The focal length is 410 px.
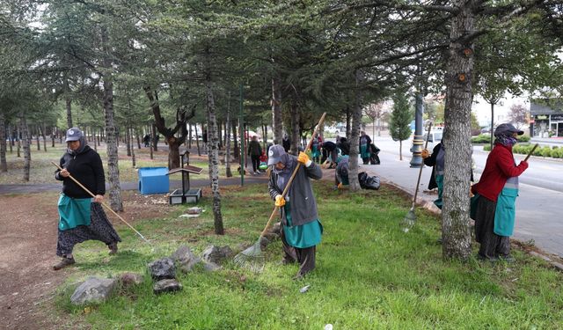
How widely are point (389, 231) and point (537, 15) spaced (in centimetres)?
385

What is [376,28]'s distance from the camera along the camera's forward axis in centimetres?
745

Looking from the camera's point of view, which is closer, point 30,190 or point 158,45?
point 158,45

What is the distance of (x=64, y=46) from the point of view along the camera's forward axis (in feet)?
28.7

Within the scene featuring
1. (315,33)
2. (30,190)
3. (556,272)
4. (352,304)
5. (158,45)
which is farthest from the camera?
(30,190)

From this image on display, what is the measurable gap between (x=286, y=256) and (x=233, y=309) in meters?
1.60

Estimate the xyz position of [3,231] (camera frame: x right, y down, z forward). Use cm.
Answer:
(-558, 134, 821)

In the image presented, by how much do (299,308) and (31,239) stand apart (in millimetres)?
5845

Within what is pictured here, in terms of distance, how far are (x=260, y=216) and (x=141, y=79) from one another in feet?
12.9

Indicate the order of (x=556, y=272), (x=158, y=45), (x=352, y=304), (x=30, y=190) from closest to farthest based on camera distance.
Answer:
(x=352, y=304) → (x=556, y=272) → (x=158, y=45) → (x=30, y=190)

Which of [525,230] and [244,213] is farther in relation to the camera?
[244,213]

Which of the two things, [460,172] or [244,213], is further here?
[244,213]

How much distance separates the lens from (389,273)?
4918 mm

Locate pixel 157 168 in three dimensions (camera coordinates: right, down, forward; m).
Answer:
(-4.05, 0.11, 13.34)

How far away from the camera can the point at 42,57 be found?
8891 millimetres

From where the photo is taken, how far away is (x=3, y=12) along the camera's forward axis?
8961 millimetres

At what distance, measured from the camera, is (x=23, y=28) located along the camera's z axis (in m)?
8.41

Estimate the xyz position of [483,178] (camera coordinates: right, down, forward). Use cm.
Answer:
(270, 18, 548)

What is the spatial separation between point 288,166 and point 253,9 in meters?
3.12

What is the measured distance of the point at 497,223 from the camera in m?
5.32

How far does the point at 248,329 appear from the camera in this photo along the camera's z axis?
358 cm

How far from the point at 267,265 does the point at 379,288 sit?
4.94ft

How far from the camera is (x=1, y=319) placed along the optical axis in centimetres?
405
